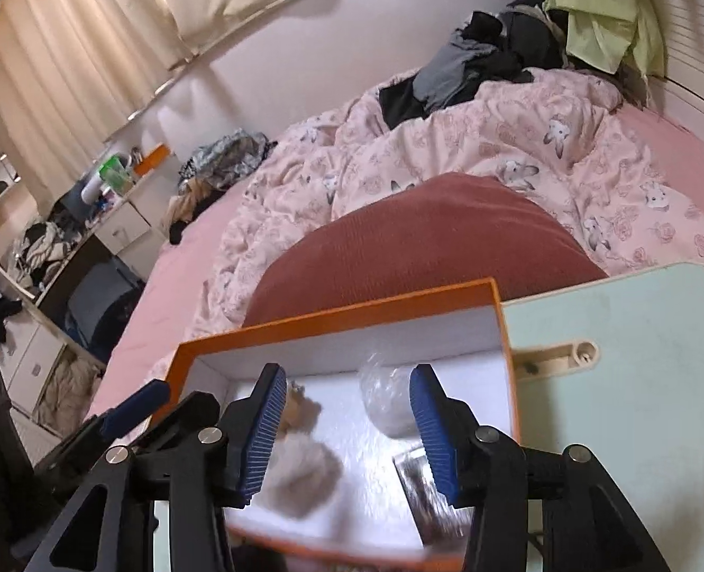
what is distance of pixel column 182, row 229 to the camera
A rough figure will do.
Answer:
120 centimetres
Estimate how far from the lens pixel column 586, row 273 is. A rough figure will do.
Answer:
19 centimetres
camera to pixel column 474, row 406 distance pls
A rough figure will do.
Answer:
17 centimetres
